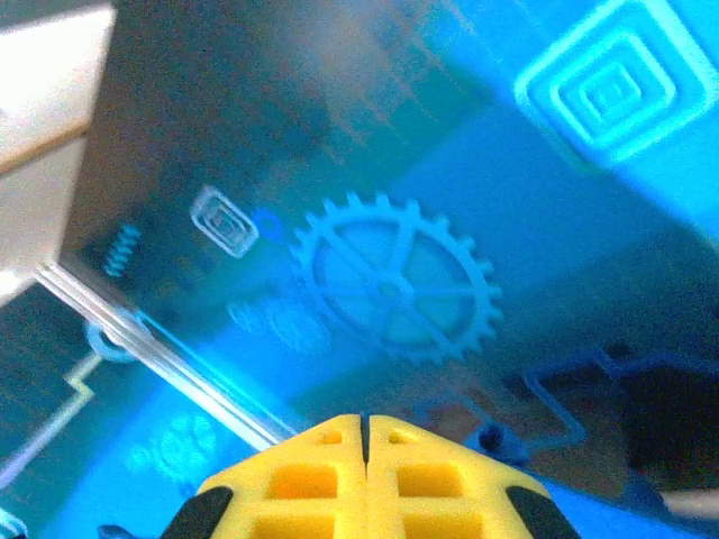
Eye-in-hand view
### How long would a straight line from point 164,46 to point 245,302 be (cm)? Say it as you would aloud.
thirty-nine centimetres

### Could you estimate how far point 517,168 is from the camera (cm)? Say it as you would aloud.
forty-one centimetres

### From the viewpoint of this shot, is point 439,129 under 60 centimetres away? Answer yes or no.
yes

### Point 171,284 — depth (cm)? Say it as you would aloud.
seventy-eight centimetres

